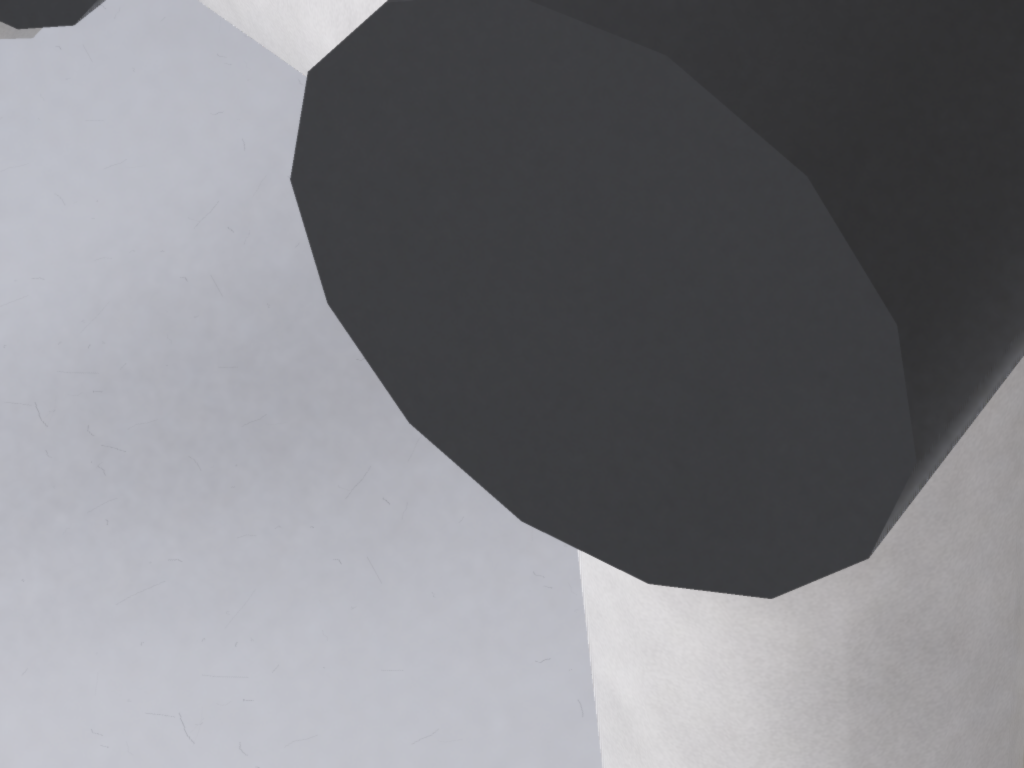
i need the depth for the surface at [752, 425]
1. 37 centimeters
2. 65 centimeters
1.
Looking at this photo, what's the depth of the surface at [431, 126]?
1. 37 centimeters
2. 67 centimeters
1.
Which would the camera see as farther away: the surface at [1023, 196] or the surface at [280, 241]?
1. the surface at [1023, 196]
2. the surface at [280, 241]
2.
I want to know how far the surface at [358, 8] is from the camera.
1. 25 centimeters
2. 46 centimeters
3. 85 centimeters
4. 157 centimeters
2.
